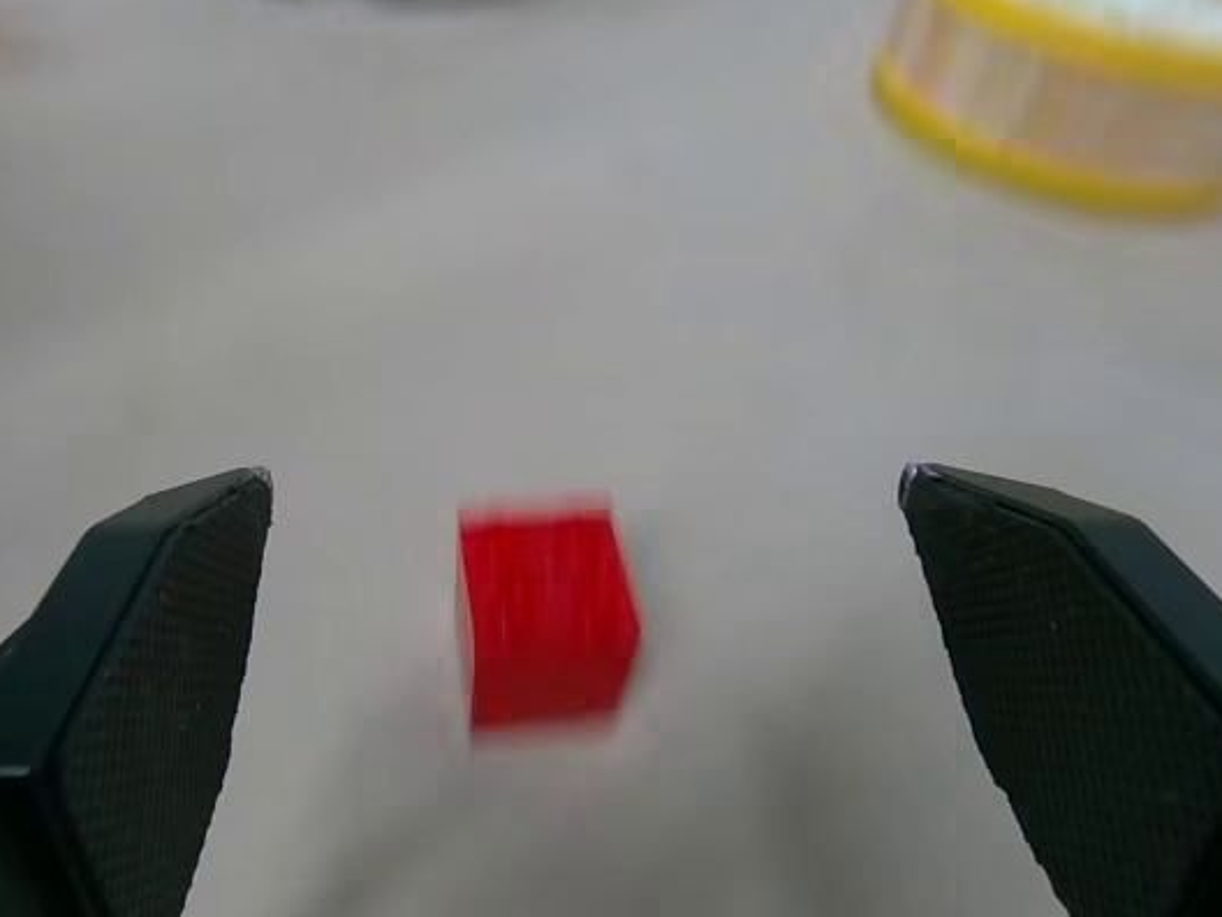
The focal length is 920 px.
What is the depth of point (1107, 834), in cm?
6.8
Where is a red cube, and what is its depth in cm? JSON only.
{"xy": [549, 612], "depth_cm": 15.7}
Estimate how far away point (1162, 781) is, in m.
0.063
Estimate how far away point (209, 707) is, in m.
0.081
